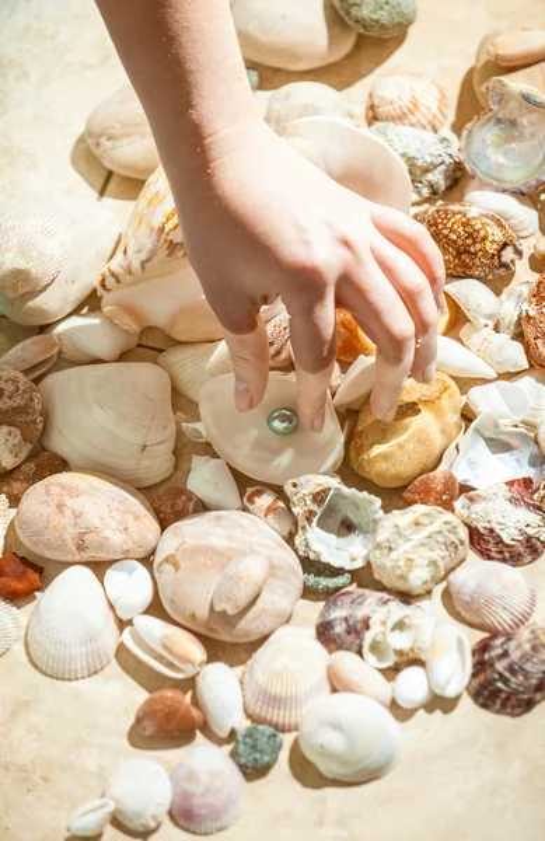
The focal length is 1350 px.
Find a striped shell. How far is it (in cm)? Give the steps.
Pixel: (492, 596)
Edge pixels: (447, 580), (533, 610)
Apparent size = √((533 − 447)² + (610 − 580)²) = 91 px
True size ≈ 3.8 cm
Distance = focal length × true size ÷ apparent size = 1350 × 3.8 ÷ 91 = 56.4 cm
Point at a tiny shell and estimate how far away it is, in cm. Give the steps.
Pixel: (206, 791)
Edge pixels: (203, 834), (209, 744)
Apparent size = √((209 − 203)² + (834 − 744)²) = 90 px
True size ≈ 3.5 cm
Distance = focal length × true size ÷ apparent size = 1350 × 3.5 ÷ 90 = 52.5 cm
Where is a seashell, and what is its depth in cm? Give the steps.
Pixel: (208, 565)
Edge pixels: (156, 550), (297, 600)
Apparent size = √((297 − 156)² + (600 − 550)²) = 150 px
True size ≈ 6.3 cm
Distance = focal length × true size ÷ apparent size = 1350 × 6.3 ÷ 150 = 56.7 cm
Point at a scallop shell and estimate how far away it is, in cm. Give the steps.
Pixel: (73, 627)
Edge pixels: (66, 679), (79, 566)
Apparent size = √((79 − 66)² + (679 − 566)²) = 114 px
True size ≈ 4.7 cm
Distance = focal length × true size ÷ apparent size = 1350 × 4.7 ÷ 114 = 55.7 cm
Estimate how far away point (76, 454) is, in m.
0.614
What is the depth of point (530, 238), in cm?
67.9
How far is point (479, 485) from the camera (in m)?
0.600
